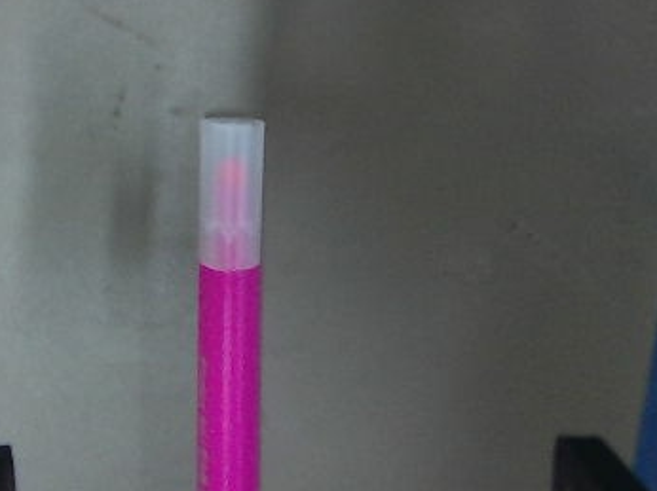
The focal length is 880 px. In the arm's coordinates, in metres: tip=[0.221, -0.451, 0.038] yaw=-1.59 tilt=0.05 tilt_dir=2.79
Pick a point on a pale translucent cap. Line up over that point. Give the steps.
Pale translucent cap: at (232, 141)
Spot straight below the gripper: (265, 357)
Gap right in the picture ≈ -0.008 m
Gap up in the picture ≈ 0.053 m
Picture right, in the arm's axes = (cos(yaw), sin(yaw)) = (cos(-1.59), sin(-1.59)) = (-0.019, -1.000)
Picture up, in the arm's axes = (-sin(yaw), cos(yaw)) = (1.000, -0.019)
Move = gap right · picture right + gap up · picture up = -0.008 · (-0.019, -1.000) + 0.053 · (1.000, -0.019) = (0.053, 0.007) m
Goal = tip + move = (0.221, -0.451) + (0.053, 0.007) = (0.274, -0.444) m
Distance to move = √(0.053² + 0.007²) = 0.053 m
Lined up to begin with (within 0.02 m)? 0.053 ≥ 0.02, so no
